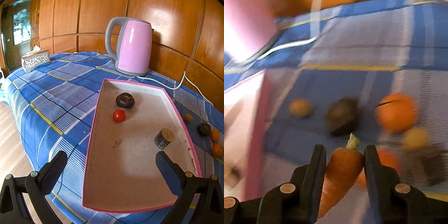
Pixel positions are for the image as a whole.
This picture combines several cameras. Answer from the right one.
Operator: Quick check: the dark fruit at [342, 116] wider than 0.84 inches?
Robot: Yes
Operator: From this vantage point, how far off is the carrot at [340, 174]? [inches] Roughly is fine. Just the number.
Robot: 4
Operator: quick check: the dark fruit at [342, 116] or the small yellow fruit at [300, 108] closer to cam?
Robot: dark fruit
